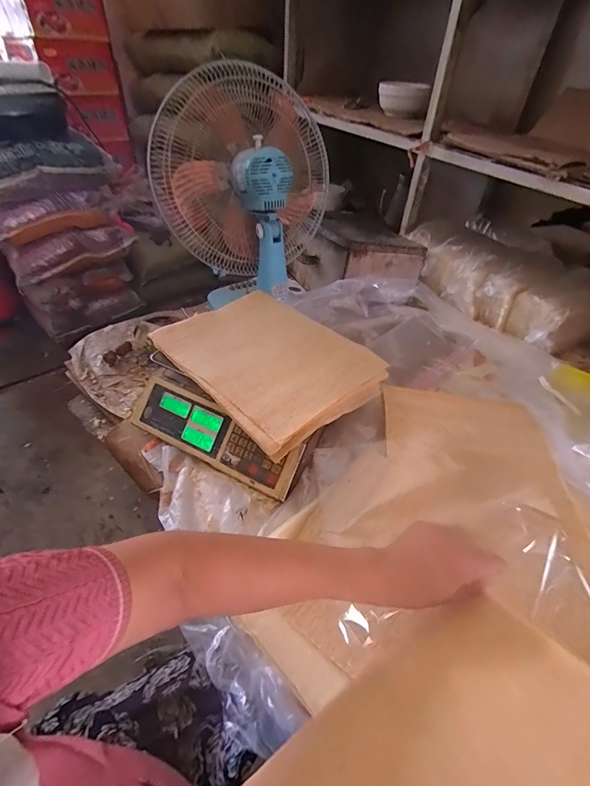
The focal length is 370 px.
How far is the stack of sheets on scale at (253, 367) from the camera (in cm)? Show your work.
Opposite edges: (149, 336), (386, 377)
Real size ≈ 44.0 cm
Size in pixels = sqrt((386 - 149)^2 + (377 - 336)^2) = 241 px
Distance from the camera = focal length * real size / size in pixels = 370 * 44.0 / 241 = 67.6 cm
